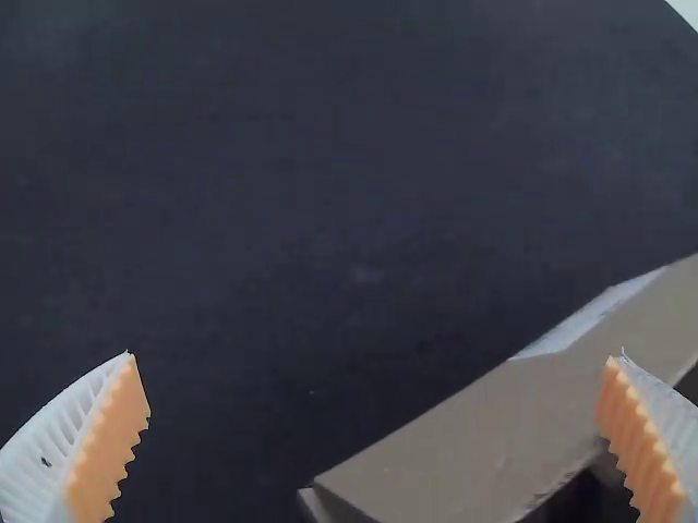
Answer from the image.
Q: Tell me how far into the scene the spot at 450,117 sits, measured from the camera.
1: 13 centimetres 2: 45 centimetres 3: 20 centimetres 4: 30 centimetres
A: 2
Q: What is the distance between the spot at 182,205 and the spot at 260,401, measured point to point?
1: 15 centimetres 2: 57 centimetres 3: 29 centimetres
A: 1
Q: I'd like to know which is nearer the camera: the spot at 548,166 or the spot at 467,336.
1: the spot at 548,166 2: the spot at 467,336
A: 2
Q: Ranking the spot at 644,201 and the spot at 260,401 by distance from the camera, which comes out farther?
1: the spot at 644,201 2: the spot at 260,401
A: 1
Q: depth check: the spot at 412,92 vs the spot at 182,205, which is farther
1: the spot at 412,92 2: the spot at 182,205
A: 1
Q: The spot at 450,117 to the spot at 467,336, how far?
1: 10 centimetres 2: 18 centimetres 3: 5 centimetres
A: 2
